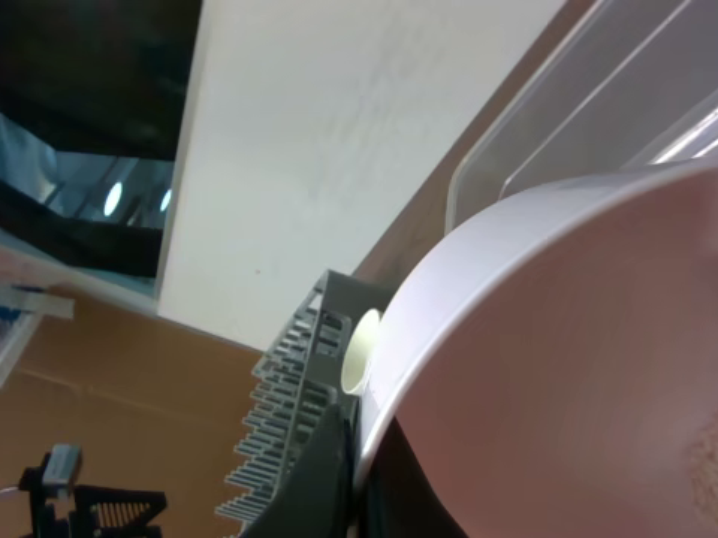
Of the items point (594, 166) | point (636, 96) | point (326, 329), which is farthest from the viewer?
point (326, 329)

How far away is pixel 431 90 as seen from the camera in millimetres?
609

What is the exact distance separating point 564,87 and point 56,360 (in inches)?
46.46

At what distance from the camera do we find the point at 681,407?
13.9 cm

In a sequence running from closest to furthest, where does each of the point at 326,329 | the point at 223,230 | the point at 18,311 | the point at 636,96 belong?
1. the point at 636,96
2. the point at 326,329
3. the point at 223,230
4. the point at 18,311

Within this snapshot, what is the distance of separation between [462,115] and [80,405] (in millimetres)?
996

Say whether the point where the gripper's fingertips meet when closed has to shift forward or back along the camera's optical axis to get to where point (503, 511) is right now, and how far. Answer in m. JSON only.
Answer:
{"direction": "forward", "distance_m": 0.044}

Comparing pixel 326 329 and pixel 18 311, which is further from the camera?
pixel 18 311

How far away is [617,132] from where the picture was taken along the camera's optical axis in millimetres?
290

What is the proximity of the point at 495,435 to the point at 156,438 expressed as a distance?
1.11m

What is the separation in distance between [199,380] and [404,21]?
0.95 m

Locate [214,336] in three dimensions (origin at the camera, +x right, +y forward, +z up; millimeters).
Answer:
(-375, 1253, -176)

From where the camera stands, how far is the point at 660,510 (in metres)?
0.14

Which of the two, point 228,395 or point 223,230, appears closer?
point 223,230

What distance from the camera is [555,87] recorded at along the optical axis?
270 mm

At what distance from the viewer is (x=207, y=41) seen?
0.61 meters

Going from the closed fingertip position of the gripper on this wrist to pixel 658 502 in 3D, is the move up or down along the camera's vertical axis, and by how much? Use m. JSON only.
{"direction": "down", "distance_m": 0.034}

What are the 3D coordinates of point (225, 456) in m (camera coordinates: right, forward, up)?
(-0.307, 1.106, -0.431)

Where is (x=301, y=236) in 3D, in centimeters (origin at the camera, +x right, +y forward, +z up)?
(-10.5, 88.3, 5.8)

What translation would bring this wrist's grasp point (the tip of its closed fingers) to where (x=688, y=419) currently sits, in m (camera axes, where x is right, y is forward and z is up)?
(0.096, 0.044, -0.008)

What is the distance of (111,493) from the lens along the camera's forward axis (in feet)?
1.40

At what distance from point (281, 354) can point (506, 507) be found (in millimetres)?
761

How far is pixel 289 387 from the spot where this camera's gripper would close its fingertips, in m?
0.64

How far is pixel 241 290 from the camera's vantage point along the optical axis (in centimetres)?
106.5

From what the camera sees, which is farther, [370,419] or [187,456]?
[187,456]

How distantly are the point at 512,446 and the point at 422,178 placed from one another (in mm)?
619

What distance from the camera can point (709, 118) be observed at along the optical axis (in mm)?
270
